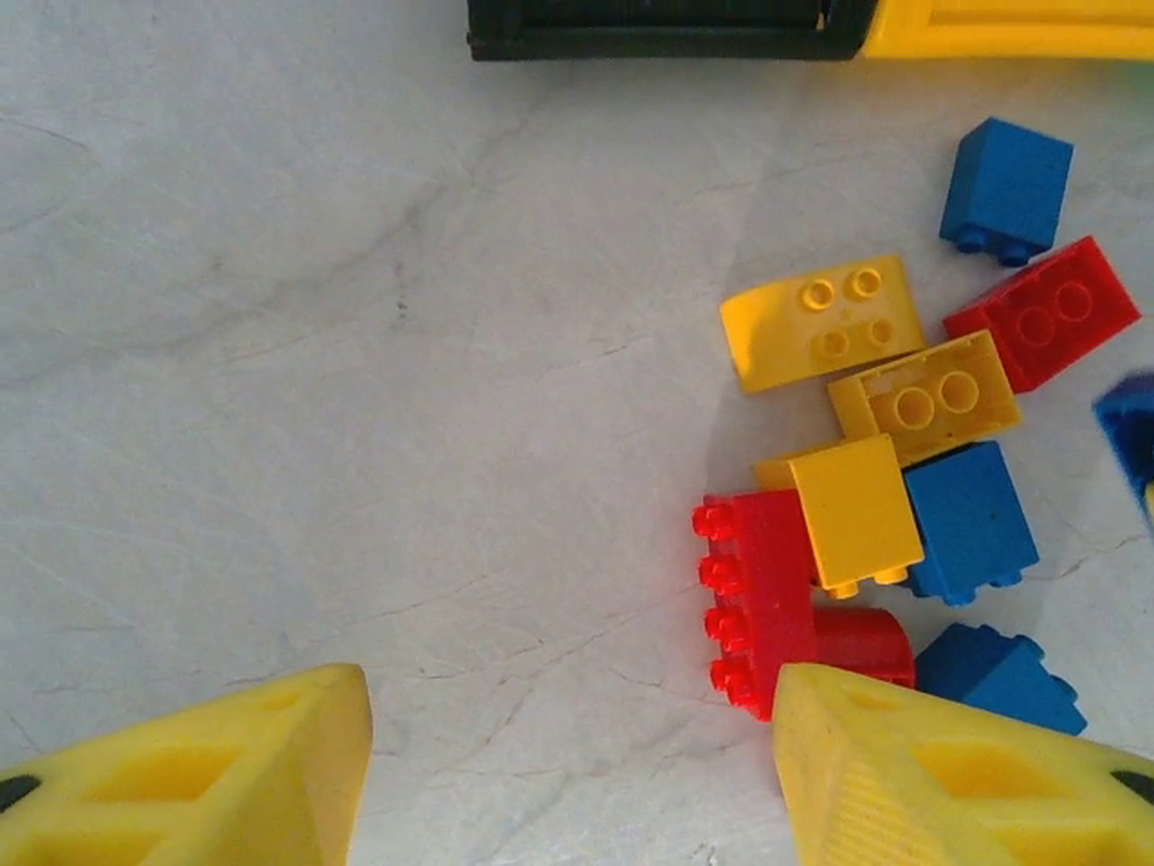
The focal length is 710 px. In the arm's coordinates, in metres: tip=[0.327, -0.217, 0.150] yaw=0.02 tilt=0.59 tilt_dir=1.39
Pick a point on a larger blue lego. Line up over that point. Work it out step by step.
Larger blue lego: pixel (979, 545)
Where the gripper would land: (515, 597)
Offset right in the picture ≈ 0.134 m
Offset up in the picture ≈ 0.014 m
Picture right, in the arm's axes = (cos(yaw), sin(yaw)) = (cos(0.02), sin(0.02)) = (1.000, 0.020)
Picture up, in the arm's axes = (-sin(yaw), cos(yaw)) = (-0.020, 1.000)
Move = offset right × picture right + offset up × picture up = 0.134 × (1.000, 0.020) + 0.014 × (-0.020, 1.000) = (0.134, 0.017) m
Target = tip + move = (0.327, -0.217) + (0.134, 0.017) = (0.461, -0.200) m
Distance to move = √(0.134² + 0.017²) = 0.135 m
Already lined up (within 0.02 m)? 0.135 ≥ 0.02, so no
